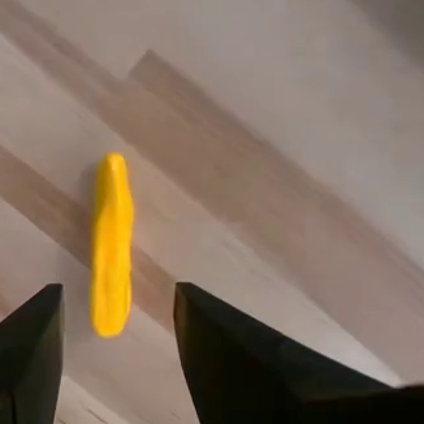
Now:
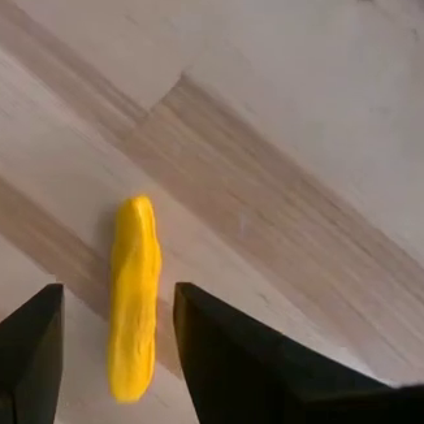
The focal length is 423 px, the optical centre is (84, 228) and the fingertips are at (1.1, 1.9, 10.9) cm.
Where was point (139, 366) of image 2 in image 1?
[117, 303]
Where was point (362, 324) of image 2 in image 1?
[317, 272]
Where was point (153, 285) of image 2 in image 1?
[128, 233]
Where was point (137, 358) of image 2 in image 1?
[115, 296]
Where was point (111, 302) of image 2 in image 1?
[91, 250]
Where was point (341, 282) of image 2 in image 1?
[296, 233]
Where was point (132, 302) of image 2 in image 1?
[109, 249]
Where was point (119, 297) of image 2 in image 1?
[97, 245]
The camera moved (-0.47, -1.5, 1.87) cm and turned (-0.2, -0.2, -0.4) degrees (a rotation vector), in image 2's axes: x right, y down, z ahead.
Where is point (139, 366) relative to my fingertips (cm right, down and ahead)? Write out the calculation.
In image 1: (117, 303)
Lens distortion: small
With the camera's turn undone = (117, 303) rotated by (0.2, 0.2, 0.4) degrees = (118, 302)
Shift in y = 302 − 366 = -64 px
Pixels from centre = 302 − 228 = 74 px
Depth = (focal length × move down − pixels from centre × move ahead) ÷ shift = (423 × (-1.5) − 74 × 1.87) ÷ (-64) = (-634.5 − 138.38) ÷ (-64) = -772.88 ÷ (-64) = 12.1 cm
Right of the camera = (x − centre x) × depth ÷ focal length = (139 − 84) × 12.1 ÷ 423 = 1.6 cm
Down from the camera = (y − centre y) × depth ÷ focal length = (366 − 228) × 12.1 ÷ 423 = 3.9 cm
From the fingertips = (right, down, depth) − fingertips = (1.6, 3.9, 12.1) − (1.1, 1.9, 10.9) = (0.5, 2.0, 1.2) cm
Between the fingers? no
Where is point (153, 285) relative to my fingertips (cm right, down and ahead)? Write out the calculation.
In image 1: (128, 233)
Lens distortion: small
With the camera's turn undone = (128, 233) rotated by (0.2, 0.2, 0.4) degrees = (129, 232)
Shift in y = 232 − 285 = -53 px
Pixels from centre = 232 − 228 = 4 px
Depth = (focal length × move down − pixels from centre × move ahead) ÷ shift = (423 × (-1.5) − 4 × 1.87) ÷ (-53) = (-634.5 − 7.48) ÷ (-53) = -641.98 ÷ (-53) = 12.1 cm
Right of the camera = (x − centre x) × depth ÷ focal length = (153 − 84) × 12.1 ÷ 423 = 2.0 cm
Down from the camera = (y − centre y) × depth ÷ focal length = (285 − 228) × 12.1 ÷ 423 = 1.6 cm
From the fingertips = (right, down, depth) − fingertips = (2.0, 1.6, 12.1) − (1.1, 1.9, 10.9) = (0.9, -0.3, 1.2) cm
Between the fingers? maybe
